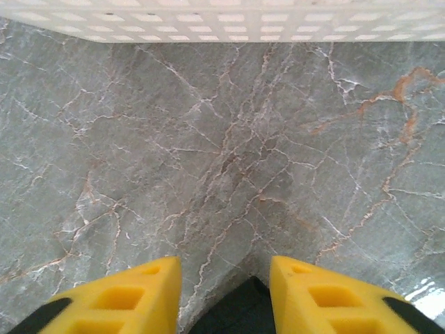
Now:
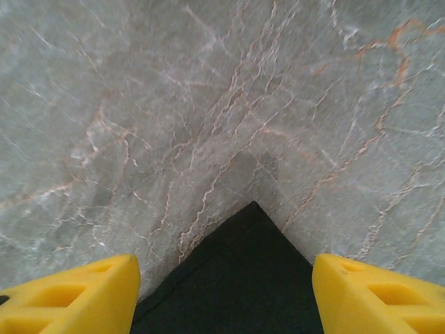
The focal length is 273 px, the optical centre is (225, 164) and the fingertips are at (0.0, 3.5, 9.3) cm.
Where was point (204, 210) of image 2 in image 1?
[201, 283]
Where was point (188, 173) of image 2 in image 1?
[183, 245]
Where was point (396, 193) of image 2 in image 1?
[407, 261]
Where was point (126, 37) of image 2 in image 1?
[109, 103]
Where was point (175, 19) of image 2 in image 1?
[159, 80]
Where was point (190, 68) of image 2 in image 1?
[177, 133]
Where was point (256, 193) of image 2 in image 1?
[255, 265]
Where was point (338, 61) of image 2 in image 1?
[338, 118]
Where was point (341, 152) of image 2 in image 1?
[344, 219]
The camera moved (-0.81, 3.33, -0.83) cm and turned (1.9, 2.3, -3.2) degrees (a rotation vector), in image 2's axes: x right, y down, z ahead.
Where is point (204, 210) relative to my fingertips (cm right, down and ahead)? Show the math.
Match in image 1: (201, 283)
Lens distortion: small
Corrected for the turn = (201, 283) rotated by (-1.9, -2.3, 3.2) degrees = (182, 293)
Disparity in y = 293 - 210 = 83 px
Pixels from centre = 293 - 164 = 129 px
Depth = (focal length · move down - pixels from centre · move ahead) / disparity = (273 · 3.33 - 129 · (-0.83)) / 83 = (909.09 - (-107.07)) / 83 = 1016.16 / 83 = 12.2 cm
Right of the camera = (x - centre x) · depth / focal length = (204 - 225) · 12.2 / 273 = -0.9 cm
Down from the camera = (y - centre y) · depth / focal length = (210 - 164) · 12.2 / 273 = 2.1 cm
Offset = (right, down, depth) - fingertips = (-0.9, 2.1, 12.2) - (0.0, 3.5, 9.3) = (-0.9, -1.4, 2.9) cm
Between the fingers? no
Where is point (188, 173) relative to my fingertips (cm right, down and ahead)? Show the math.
Match in image 1: (183, 245)
Lens distortion: small
Corrected for the turn = (183, 245) rotated by (-1.9, -2.3, 3.2) degrees = (166, 253)
Disparity in y = 253 - 173 = 80 px
Pixels from centre = 253 - 164 = 89 px
Depth = (focal length · move down - pixels from centre · move ahead) / disparity = (273 · 3.33 - 89 · (-0.83)) / 80 = (909.09 - (-73.87)) / 80 = 982.96 / 80 = 12.3 cm
Right of the camera = (x - centre x) · depth / focal length = (188 - 225) · 12.3 / 273 = -1.7 cm
Down from the camera = (y - centre y) · depth / focal length = (173 - 164) · 12.3 / 273 = 0.4 cm
Offset = (right, down, depth) - fingertips = (-1.7, 0.4, 12.3) - (0.0, 3.5, 9.3) = (-1.7, -3.1, 3.0) cm
Between the fingers? no
